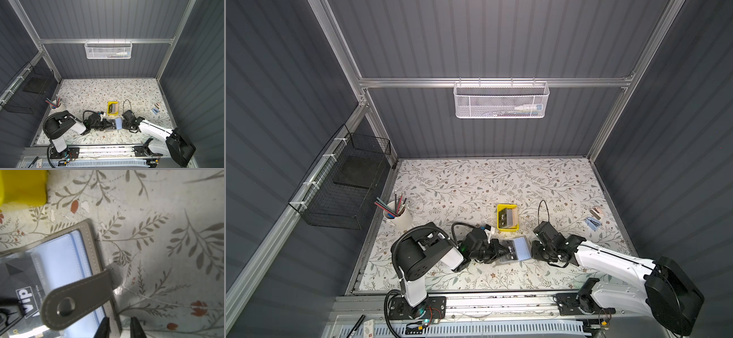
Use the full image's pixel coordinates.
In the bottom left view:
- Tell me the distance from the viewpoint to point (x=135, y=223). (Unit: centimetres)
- roughly 8.9 cm
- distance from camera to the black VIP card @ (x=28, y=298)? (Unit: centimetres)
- roughly 12.5 cm
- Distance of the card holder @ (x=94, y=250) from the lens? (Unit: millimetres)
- roughly 100 mm
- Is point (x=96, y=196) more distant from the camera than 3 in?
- yes
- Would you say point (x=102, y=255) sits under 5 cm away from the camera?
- no
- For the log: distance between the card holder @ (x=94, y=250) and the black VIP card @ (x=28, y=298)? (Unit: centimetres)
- roughly 8.9 cm
